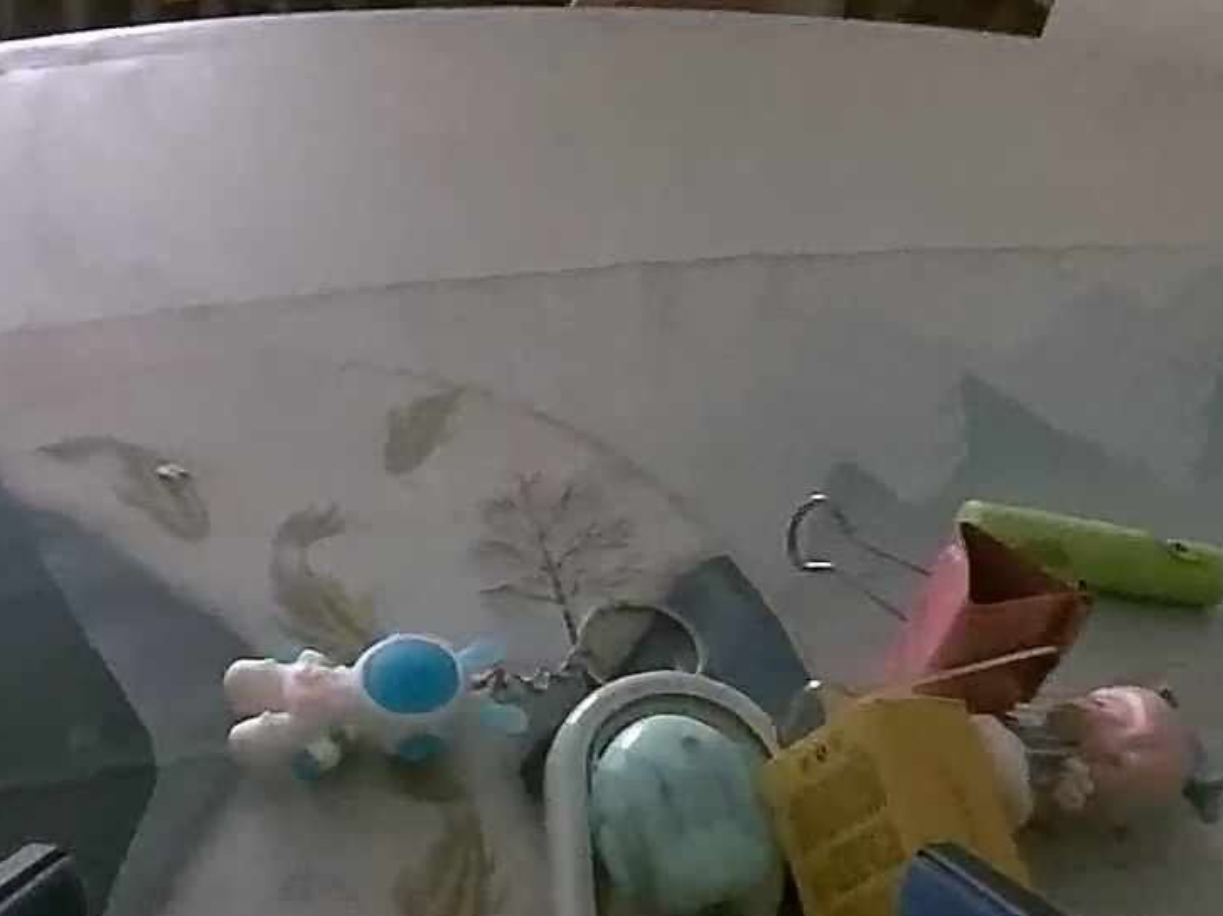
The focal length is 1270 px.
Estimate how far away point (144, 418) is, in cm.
31.1
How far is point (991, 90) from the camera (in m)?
0.505
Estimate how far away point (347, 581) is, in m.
0.284
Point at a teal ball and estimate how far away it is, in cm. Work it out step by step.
Position in the image: (679, 827)
Endpoints: (592, 833), (759, 797)
Size in pixels = √((759 − 592)² + (833 − 797)²) = 171 px
Actual size ≈ 3.0 cm
Distance = focal length × actual size / size in pixels = 1270 × 3.0 / 171 = 22.3 cm
